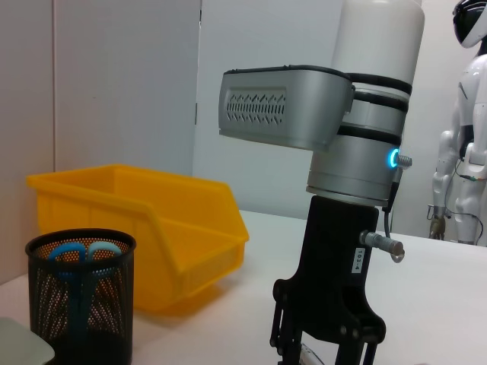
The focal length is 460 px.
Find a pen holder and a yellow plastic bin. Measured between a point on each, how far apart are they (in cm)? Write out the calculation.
Pen holder: at (81, 285), depth ≈ 33.9 cm
Yellow plastic bin: at (183, 220), depth ≈ 58.9 cm
Offset in the image plane ≈ 5.2 cm
Depth offset = 58.9 − 33.9 = 25.0 cm
Straight-line distance = √(offset in the image plane² + depth offset²) = √(5.2² + 25.0²) = 25.5 cm
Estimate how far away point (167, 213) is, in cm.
60.1
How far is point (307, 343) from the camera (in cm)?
44.5
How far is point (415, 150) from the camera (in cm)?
252.4
